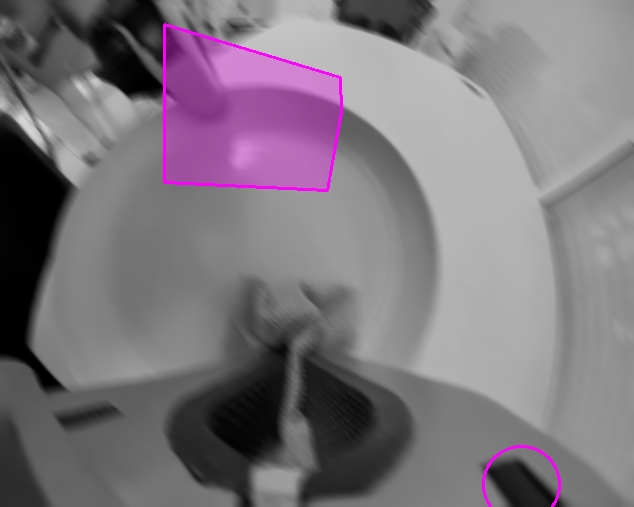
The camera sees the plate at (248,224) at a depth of 12.7 cm.
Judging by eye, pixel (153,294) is 10.7 cm from the camera.
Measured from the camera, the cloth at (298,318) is 9.2 cm away.
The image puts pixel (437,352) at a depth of 13.2 cm.
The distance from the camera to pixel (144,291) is 10.6 cm.
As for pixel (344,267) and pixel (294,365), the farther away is pixel (344,267).
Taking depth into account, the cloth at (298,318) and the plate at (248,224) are 7.2 cm apart.
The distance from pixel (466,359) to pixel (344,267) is 13.4 cm.
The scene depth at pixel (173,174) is 12.5 cm.
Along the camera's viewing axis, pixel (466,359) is 13.4 cm out.
